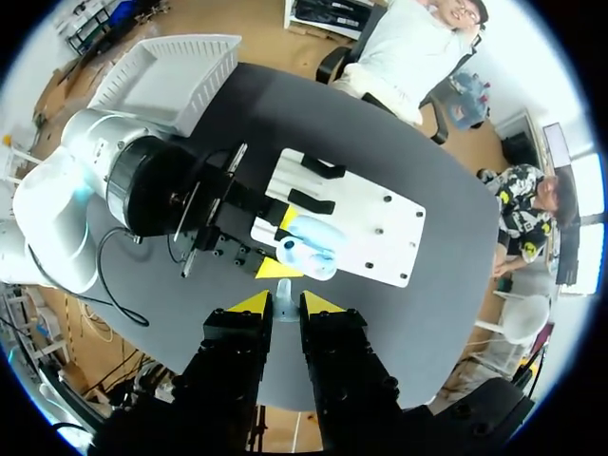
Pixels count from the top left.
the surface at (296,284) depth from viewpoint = 12.2 inches
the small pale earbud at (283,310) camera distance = 3.8 inches
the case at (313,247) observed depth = 5.9 inches
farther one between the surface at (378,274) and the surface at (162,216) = the surface at (378,274)
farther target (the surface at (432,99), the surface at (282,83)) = the surface at (432,99)
